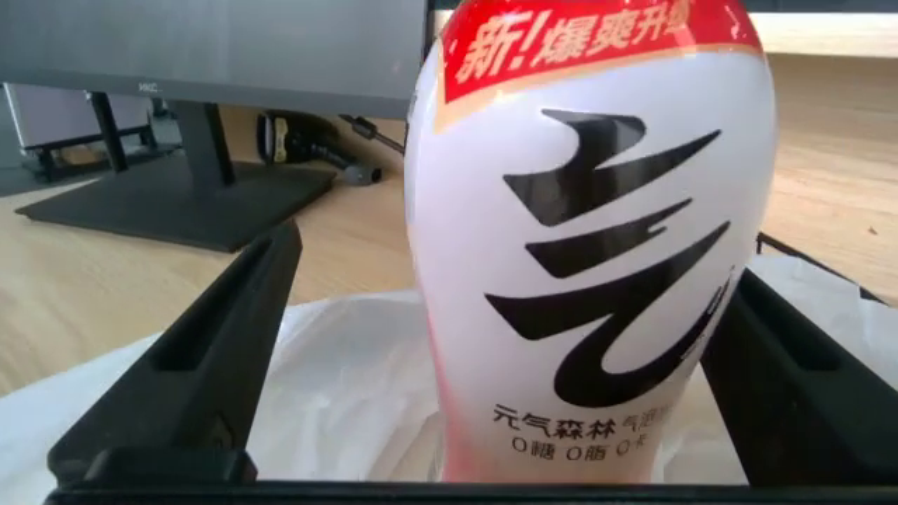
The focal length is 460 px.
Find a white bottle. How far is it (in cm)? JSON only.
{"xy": [594, 117], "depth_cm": 6.0}
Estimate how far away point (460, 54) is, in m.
0.07
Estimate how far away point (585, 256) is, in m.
0.07
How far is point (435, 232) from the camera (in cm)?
7.4
